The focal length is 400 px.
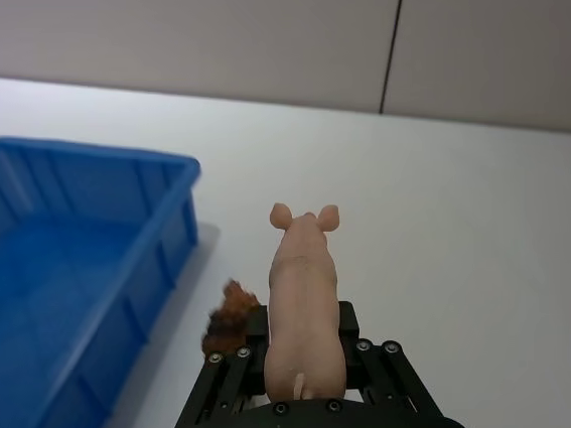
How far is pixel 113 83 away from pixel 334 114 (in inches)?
12.33

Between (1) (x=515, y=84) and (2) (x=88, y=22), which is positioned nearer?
(1) (x=515, y=84)

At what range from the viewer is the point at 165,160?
0.300m

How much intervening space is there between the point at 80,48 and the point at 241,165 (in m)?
0.306

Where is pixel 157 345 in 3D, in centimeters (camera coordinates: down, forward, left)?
(8.7, 26.1, 8.4)

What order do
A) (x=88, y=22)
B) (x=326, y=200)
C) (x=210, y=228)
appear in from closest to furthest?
(x=210, y=228) → (x=326, y=200) → (x=88, y=22)

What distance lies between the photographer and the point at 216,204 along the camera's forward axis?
0.370m

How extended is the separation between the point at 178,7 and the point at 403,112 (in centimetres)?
30.6

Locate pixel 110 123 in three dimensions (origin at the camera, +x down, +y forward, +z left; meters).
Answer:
(-0.109, 0.478, 0.211)

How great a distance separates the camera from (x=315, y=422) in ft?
0.340

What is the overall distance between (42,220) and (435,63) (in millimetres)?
446

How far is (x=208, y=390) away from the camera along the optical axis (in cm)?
12.6

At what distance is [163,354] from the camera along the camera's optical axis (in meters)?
0.257

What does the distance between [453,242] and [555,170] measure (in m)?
0.167

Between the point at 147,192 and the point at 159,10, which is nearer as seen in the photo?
the point at 147,192

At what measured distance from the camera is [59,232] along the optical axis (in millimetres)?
335

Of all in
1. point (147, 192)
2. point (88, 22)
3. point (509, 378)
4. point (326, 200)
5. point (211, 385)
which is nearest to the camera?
point (211, 385)

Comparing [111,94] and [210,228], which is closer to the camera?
[210,228]

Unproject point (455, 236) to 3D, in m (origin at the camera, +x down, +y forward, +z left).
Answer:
(0.019, 0.339, -0.146)

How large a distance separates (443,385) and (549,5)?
39.7 cm

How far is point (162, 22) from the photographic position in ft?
1.608

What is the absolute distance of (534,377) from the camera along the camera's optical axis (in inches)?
9.73

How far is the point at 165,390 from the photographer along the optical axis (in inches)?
9.46
